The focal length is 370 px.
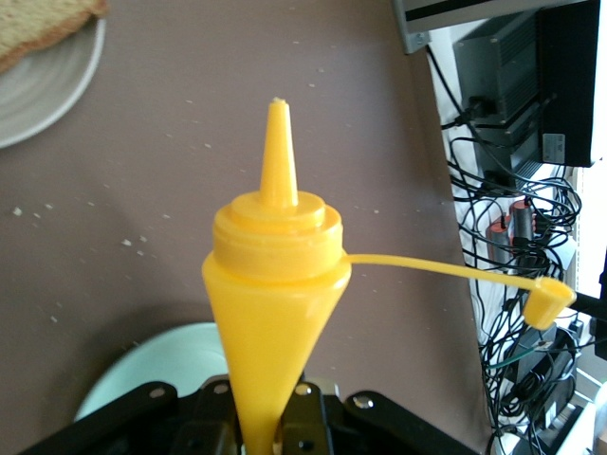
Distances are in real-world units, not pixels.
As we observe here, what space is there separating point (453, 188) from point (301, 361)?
512mm

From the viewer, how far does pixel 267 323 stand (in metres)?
0.104

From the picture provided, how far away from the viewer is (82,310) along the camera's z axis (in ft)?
0.969

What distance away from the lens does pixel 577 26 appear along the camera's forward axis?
456mm

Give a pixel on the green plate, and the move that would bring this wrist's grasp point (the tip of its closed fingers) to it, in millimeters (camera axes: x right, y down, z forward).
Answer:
(178, 354), offset (-109, 59, 181)

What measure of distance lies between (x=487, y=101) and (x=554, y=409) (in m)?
0.939

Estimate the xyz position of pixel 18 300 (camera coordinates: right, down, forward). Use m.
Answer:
(-0.213, 0.053, 0.269)

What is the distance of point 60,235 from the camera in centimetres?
27.4

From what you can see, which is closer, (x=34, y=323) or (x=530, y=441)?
(x=34, y=323)

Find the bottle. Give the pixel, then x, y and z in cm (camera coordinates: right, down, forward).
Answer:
[273, 313], at (-0.9, 2.4, 10.3)

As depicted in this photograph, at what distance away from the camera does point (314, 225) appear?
10.5 centimetres

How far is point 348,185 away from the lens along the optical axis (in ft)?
1.413

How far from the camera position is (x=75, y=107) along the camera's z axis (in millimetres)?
261

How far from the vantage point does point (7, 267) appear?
10.27 inches

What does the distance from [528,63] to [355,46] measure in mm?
278

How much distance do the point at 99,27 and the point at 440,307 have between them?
0.589 meters

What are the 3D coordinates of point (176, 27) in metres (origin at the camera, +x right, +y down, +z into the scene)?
(-0.101, -0.158, 0.286)

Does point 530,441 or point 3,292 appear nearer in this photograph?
point 3,292

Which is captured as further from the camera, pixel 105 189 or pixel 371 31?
pixel 371 31
